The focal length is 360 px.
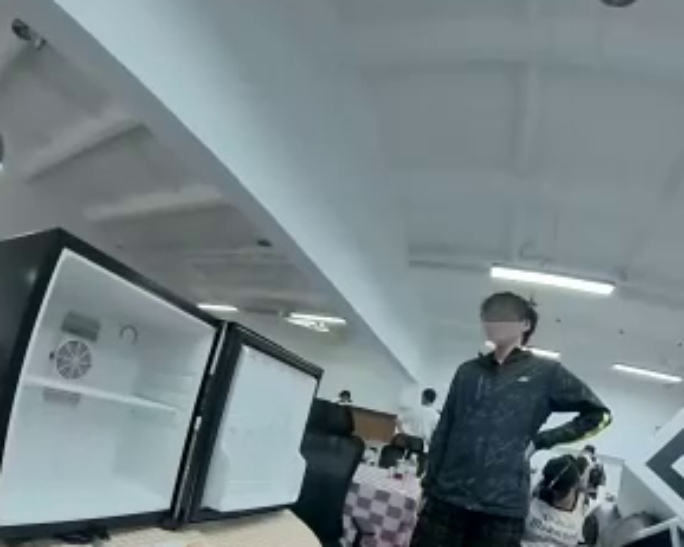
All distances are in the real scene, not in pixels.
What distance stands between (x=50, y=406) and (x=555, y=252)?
186.67 inches

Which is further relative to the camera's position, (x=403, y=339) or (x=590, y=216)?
(x=403, y=339)

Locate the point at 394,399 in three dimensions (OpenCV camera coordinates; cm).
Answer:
(84.9, 199.8, 548.8)

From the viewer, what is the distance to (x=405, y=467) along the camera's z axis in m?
2.362

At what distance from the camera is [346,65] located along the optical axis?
2.951m

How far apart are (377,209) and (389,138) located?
2.322 ft

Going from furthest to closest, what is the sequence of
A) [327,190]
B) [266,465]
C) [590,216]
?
[590,216] > [327,190] > [266,465]

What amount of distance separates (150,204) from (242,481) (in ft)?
15.440

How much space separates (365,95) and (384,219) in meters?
1.290

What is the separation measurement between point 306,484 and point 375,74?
10.034 feet

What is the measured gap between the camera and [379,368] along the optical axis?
5649 mm

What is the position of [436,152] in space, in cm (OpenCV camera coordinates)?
(88.5, -118.6, 349.2)

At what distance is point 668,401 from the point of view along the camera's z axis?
4720mm

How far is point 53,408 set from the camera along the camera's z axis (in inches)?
23.81

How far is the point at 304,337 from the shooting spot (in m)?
5.995

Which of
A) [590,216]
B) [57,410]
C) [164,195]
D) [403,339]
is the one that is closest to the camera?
[57,410]

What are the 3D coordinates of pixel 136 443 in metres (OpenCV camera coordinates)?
(-0.498, 0.372, 0.715)

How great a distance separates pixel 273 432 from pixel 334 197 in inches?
92.30

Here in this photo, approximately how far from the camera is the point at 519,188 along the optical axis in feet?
11.541

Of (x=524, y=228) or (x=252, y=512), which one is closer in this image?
(x=252, y=512)

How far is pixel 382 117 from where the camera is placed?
3316 millimetres

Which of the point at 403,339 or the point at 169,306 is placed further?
the point at 403,339

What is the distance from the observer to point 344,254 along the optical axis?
319.6 cm
